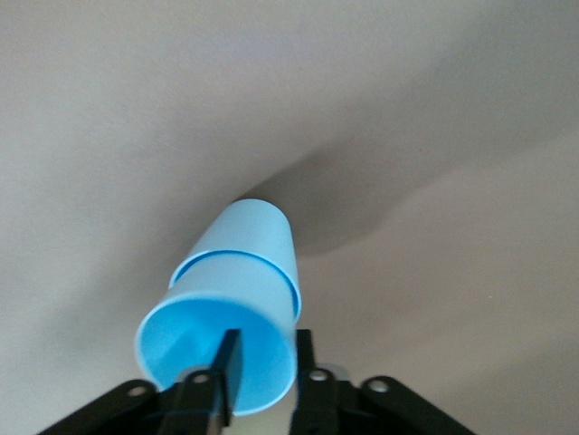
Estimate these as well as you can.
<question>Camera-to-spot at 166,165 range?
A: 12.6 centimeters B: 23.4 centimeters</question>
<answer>B</answer>
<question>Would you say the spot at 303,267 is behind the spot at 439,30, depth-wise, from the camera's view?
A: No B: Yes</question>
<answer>B</answer>
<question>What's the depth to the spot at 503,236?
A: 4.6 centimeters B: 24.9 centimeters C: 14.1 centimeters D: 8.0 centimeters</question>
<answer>B</answer>
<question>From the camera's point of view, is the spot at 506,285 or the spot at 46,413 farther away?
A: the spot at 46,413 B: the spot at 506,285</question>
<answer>A</answer>
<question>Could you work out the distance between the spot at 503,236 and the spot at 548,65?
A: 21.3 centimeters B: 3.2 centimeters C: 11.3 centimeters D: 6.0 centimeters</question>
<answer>C</answer>
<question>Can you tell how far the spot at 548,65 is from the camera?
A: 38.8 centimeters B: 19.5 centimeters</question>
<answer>B</answer>
